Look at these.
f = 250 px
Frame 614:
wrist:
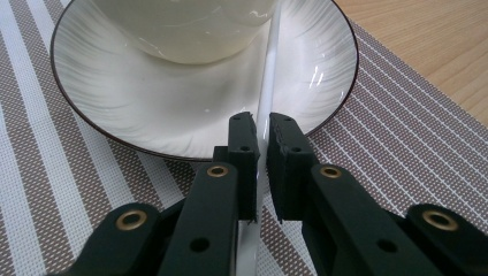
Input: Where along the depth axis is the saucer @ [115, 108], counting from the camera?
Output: Approximately 5.7 inches.
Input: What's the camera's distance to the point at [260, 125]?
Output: Approximately 4.4 inches.
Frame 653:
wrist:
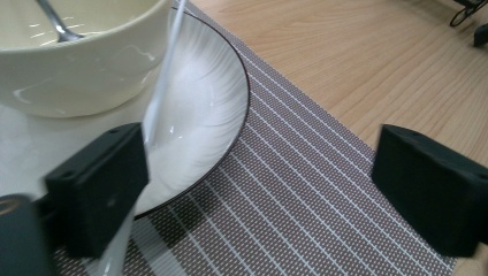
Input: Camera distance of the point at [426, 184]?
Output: Approximately 2.8 inches.
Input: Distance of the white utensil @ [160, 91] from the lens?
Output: Approximately 7.1 inches.
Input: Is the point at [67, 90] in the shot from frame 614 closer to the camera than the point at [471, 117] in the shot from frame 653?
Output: Yes.
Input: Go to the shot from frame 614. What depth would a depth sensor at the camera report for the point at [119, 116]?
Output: Approximately 5.6 inches.
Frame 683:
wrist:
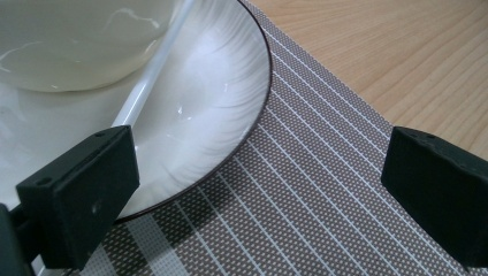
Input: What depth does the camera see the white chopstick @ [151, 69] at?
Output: Approximately 5.9 inches.
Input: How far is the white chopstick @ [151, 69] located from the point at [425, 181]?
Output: Approximately 5.6 inches.
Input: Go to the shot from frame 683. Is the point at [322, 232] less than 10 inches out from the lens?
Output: Yes.
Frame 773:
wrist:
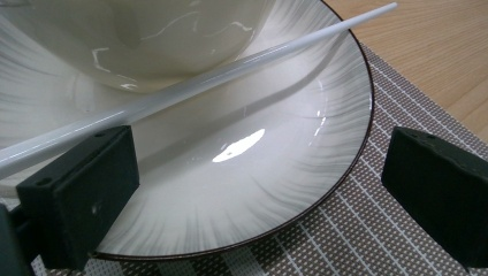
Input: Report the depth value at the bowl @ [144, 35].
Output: Approximately 2.8 inches.
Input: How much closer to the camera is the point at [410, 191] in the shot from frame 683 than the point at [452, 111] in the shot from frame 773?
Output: 3.2 inches.
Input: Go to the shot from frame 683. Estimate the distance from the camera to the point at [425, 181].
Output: Approximately 2.8 inches.
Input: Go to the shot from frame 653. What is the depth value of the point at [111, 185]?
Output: Approximately 2.7 inches.
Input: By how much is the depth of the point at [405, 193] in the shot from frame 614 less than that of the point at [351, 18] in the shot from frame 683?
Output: 3.3 inches.
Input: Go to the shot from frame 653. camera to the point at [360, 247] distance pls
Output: Approximately 5.6 inches.
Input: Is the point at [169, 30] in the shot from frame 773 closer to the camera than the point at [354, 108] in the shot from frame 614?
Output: Yes.
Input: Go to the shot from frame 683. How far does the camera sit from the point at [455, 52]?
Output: Approximately 8.7 inches.
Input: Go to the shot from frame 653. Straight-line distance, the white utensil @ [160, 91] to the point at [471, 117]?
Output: Approximately 10.8 inches.
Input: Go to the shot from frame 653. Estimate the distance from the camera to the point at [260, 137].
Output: Approximately 7.0 inches.
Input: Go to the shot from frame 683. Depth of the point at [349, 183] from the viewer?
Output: Approximately 5.4 inches.
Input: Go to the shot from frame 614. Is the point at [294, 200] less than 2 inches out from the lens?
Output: No.
